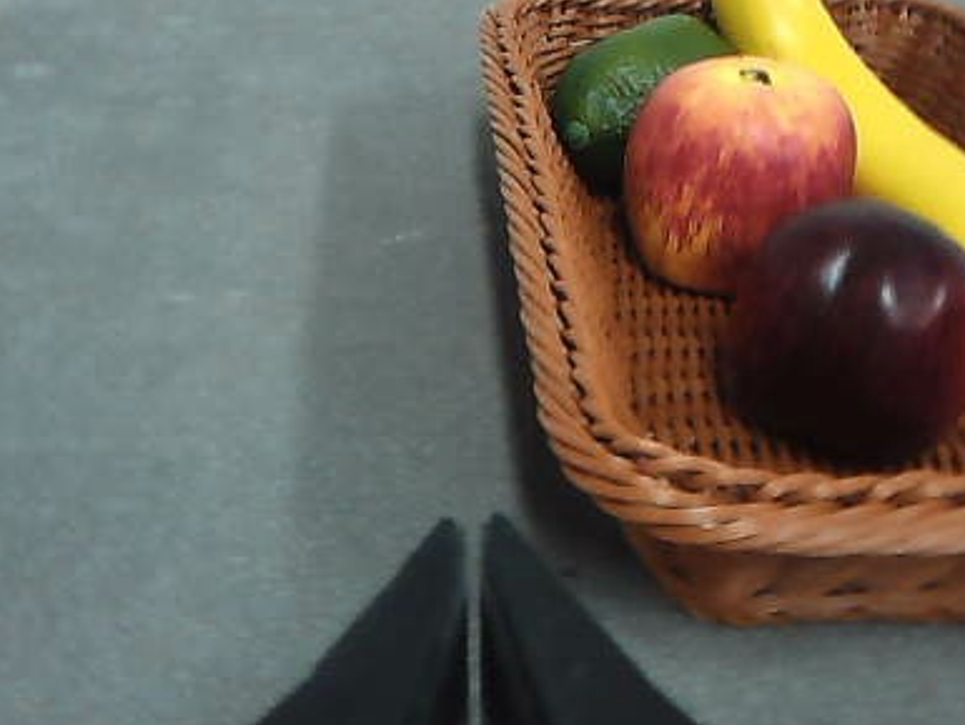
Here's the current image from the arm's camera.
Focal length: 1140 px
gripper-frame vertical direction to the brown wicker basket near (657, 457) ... down
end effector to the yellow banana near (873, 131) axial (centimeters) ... 26
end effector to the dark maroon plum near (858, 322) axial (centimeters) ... 14
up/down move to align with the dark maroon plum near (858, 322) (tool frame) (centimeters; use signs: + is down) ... +3
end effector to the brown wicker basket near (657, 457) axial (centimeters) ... 9
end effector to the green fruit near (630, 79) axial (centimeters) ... 28
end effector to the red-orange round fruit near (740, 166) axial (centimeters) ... 21
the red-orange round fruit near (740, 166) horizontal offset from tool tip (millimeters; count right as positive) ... +75
